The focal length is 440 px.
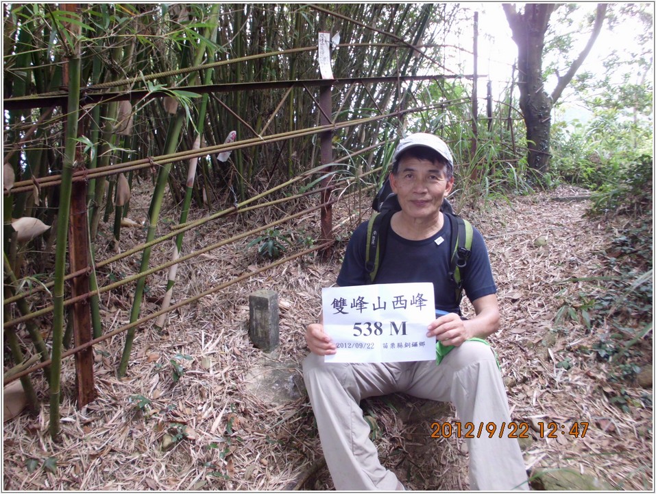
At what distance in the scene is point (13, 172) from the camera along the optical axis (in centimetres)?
141

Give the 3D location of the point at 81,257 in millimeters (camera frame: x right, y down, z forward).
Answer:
(-932, 40, 1674)

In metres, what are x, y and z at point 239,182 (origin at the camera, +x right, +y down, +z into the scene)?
(-0.58, -0.42, 2.89)

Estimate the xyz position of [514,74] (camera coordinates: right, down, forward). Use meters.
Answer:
(1.80, -1.67, 4.27)

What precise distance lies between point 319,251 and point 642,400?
5.84 feet

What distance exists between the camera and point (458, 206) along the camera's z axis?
3.14m

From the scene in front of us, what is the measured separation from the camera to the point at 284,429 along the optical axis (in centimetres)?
191

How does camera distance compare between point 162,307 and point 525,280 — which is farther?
point 525,280

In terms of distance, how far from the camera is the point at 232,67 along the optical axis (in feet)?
8.93

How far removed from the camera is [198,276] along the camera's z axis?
256cm

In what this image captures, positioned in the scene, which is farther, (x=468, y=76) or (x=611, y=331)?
(x=468, y=76)

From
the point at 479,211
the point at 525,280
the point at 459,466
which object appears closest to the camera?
the point at 459,466

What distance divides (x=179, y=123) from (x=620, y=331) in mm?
2248

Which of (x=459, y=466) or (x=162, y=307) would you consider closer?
(x=459, y=466)

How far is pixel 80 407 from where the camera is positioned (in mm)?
1794

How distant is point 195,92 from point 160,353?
1223 mm

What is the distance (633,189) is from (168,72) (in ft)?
9.17

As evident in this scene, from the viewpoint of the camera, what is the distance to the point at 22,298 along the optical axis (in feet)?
5.18

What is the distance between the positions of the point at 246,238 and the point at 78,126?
4.65ft

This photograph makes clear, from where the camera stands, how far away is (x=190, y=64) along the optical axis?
2.11m

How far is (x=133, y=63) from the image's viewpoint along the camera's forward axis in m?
1.86

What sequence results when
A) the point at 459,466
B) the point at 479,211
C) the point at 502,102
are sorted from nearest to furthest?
the point at 459,466 → the point at 479,211 → the point at 502,102

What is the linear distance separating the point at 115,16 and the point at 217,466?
1.74m
